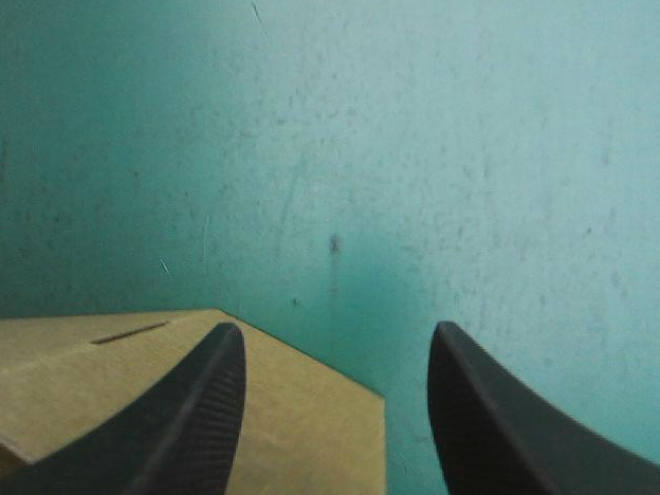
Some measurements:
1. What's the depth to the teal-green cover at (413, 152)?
0.283 m.
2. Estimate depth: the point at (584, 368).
0.275 m.
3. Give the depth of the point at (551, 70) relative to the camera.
0.277 m.
